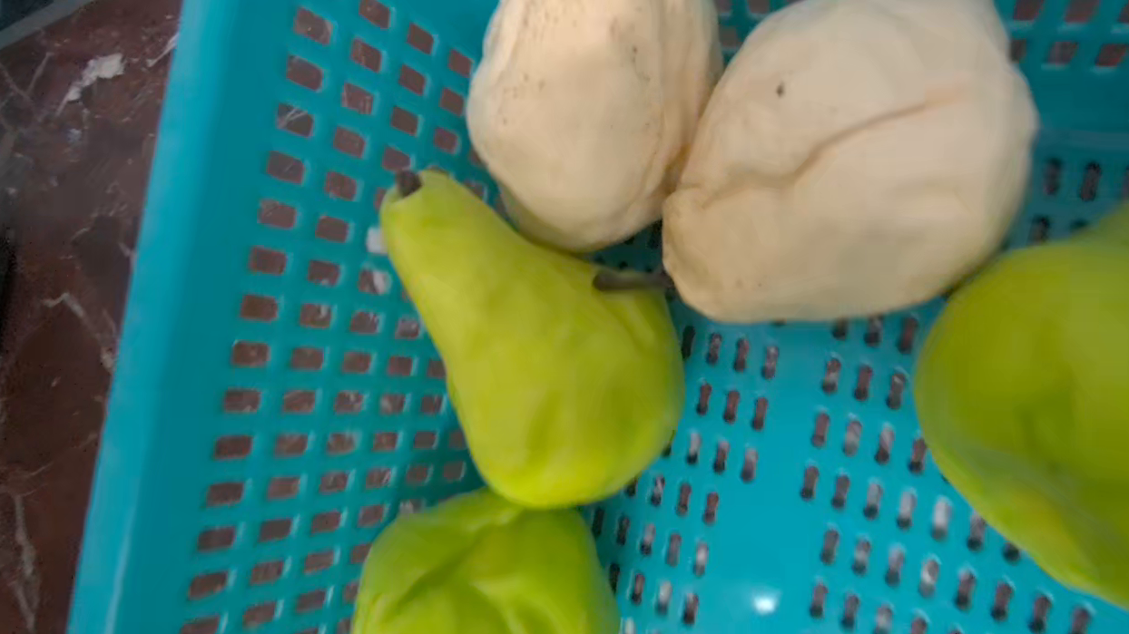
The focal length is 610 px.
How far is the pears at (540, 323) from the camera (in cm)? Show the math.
Actual size ≈ 5.4 cm
Edge pixels: (443, 364), (645, 280)
Size in the image = sqrt((645 - 443)^2 + (364 - 280)^2) = 219 px
Distance = focal length * actual size / size in the image = 610 * 5.4 / 219 = 15.0 cm
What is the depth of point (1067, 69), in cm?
14.8
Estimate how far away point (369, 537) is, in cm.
18.4
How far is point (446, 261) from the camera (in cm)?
13.8
